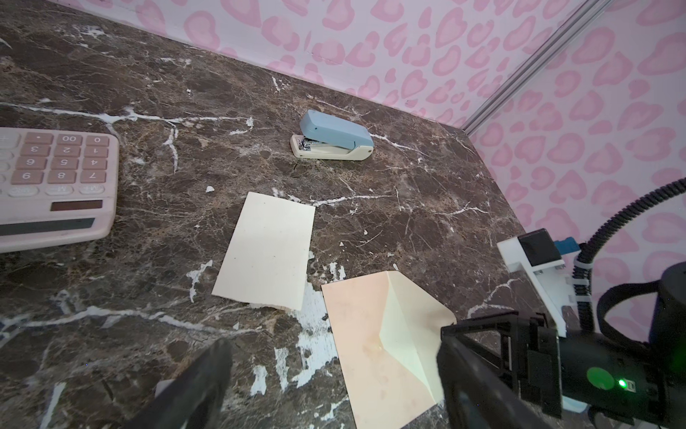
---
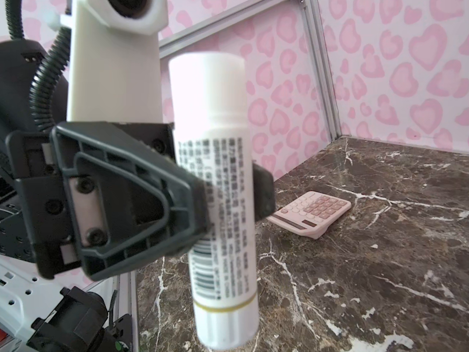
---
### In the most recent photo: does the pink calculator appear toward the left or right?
right

